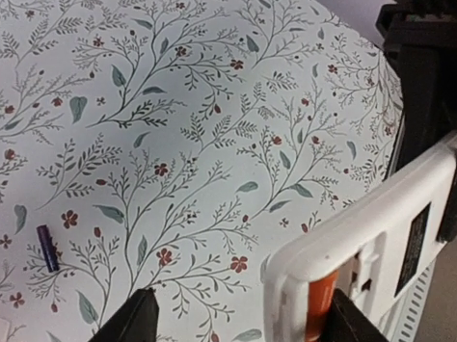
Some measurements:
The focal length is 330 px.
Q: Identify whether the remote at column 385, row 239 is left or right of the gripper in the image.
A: right
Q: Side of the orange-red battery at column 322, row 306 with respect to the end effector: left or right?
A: right
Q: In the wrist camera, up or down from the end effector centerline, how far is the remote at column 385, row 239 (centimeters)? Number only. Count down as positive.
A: -2.5
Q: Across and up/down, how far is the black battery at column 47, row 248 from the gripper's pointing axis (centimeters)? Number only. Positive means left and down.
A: (16.9, 10.7)
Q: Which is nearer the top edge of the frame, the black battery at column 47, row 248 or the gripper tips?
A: the black battery at column 47, row 248
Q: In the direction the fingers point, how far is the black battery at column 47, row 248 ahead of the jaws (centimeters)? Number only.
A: 12.2
